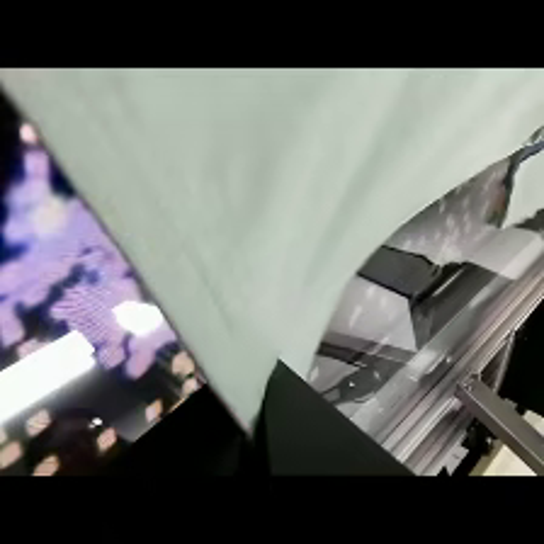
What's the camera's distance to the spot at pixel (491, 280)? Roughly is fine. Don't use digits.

fifty-six centimetres

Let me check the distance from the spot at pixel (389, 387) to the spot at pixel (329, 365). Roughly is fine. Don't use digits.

twelve centimetres

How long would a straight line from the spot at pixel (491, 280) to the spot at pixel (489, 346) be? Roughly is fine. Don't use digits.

nine centimetres

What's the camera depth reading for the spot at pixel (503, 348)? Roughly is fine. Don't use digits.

sixty-six centimetres

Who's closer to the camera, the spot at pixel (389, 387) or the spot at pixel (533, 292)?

the spot at pixel (389, 387)

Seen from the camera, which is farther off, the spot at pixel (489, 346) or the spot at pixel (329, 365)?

the spot at pixel (489, 346)

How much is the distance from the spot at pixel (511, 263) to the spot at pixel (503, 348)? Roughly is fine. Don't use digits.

twelve centimetres

